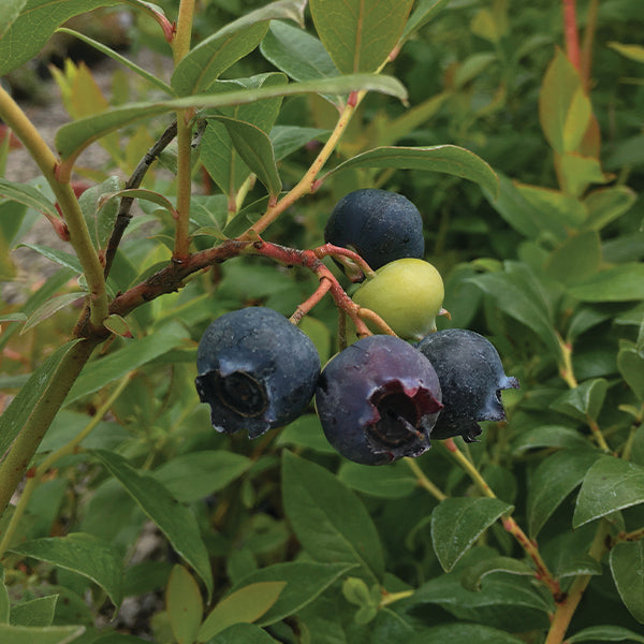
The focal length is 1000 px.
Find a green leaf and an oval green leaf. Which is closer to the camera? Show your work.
Green leaf: pixel (149, 110), depth ≈ 10.3 cm
Oval green leaf: pixel (426, 162), depth ≈ 13.4 cm
Comparison: 10.3 < 13.4
Closer to the camera: green leaf
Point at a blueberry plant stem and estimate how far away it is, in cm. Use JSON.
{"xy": [507, 520], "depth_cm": 15.6}
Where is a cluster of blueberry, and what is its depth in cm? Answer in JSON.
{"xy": [367, 370], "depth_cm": 11.5}
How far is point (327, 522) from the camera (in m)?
0.18
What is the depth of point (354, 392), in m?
0.12
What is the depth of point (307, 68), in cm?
15.7
